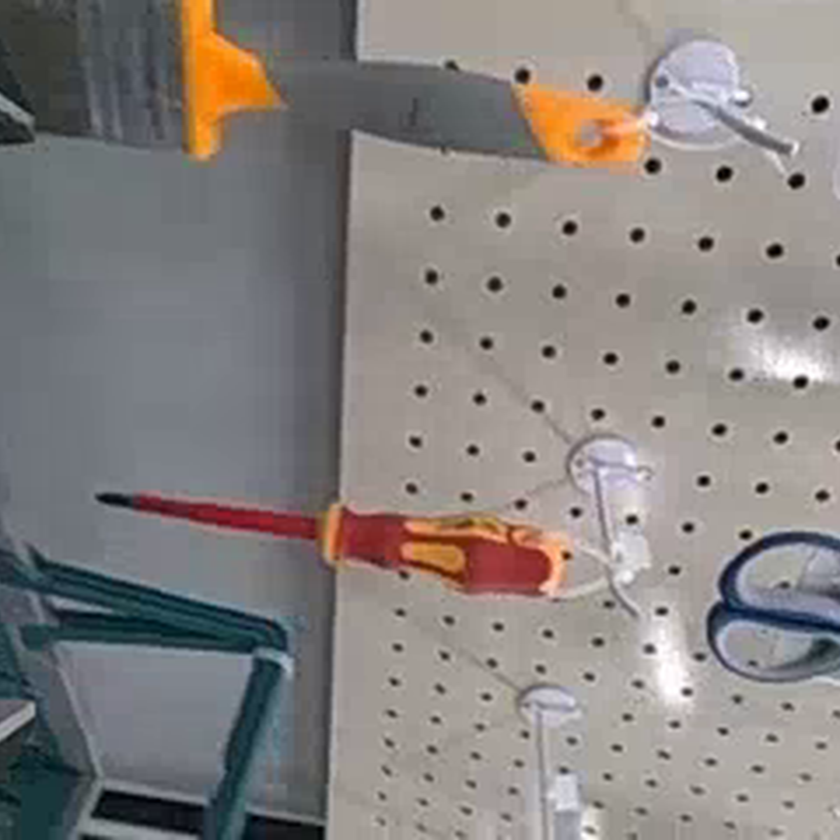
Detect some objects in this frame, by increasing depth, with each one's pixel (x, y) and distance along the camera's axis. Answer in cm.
1. white pegboard hook: [694, 92], 28.6 cm
2. red and yellow screwdriver: [477, 554], 30.4 cm
3. white pegboard hook: [607, 470], 37.9 cm

